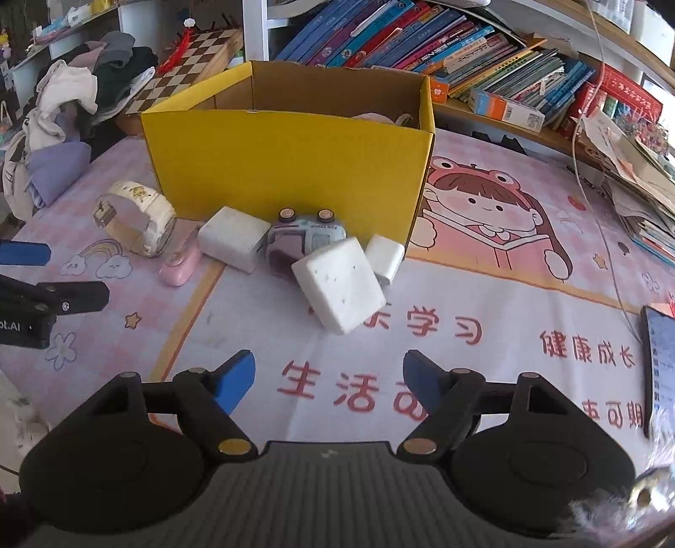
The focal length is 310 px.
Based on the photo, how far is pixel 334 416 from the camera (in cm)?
17.9

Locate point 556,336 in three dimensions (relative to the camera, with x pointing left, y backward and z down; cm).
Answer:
(-19.7, -21.6, 4.8)

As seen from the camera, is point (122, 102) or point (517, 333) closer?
point (517, 333)

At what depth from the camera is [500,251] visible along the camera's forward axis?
11.01 inches

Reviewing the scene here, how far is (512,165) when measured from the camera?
1.363 feet

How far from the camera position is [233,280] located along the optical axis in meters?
0.245

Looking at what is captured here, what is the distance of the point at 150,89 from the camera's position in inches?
16.98

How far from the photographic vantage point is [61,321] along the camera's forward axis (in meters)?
0.208

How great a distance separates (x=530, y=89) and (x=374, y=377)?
610 mm

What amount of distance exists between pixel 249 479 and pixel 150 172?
429mm

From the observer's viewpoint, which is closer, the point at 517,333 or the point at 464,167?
the point at 517,333

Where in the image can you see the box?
(291, 169)

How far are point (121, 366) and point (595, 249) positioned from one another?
0.522 m

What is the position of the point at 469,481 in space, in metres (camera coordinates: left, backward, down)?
(-0.025, -0.044, 0.036)

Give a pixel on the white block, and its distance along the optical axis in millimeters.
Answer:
[340,285], 193 millimeters

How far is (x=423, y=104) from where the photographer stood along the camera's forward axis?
0.812 feet

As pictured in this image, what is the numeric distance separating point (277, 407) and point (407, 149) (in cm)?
18.2

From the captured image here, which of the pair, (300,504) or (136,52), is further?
(136,52)

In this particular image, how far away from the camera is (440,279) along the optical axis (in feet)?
0.831

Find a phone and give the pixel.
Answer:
(660,363)
